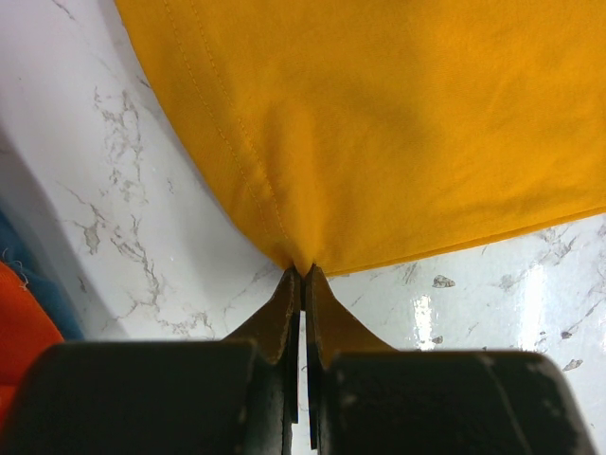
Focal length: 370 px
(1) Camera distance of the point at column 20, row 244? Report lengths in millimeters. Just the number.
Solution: 128
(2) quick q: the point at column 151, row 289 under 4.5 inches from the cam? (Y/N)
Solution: N
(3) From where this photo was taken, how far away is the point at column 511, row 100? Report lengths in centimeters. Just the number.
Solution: 13.1
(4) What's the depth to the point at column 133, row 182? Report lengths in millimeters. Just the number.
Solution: 128
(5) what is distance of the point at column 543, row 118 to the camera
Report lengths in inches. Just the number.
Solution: 5.3
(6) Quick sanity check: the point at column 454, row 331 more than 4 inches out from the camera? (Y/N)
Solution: Y
